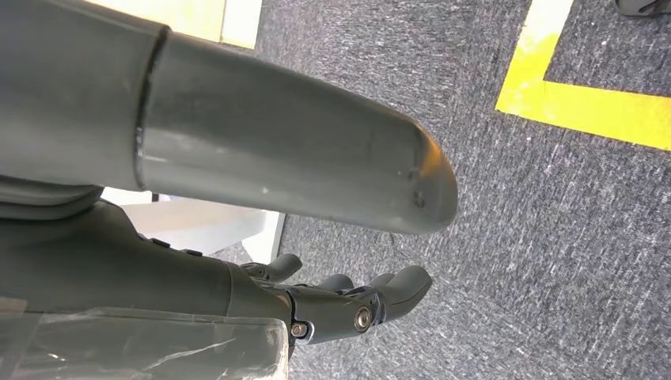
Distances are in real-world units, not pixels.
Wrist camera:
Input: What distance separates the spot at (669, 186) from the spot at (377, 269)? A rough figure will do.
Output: 21 inches
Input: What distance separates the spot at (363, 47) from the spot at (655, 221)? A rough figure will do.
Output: 26 inches
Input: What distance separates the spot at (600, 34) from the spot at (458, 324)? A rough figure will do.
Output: 21 inches
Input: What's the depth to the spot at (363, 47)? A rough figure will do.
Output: 32 inches
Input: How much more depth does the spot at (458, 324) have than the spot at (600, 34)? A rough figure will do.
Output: 7 inches
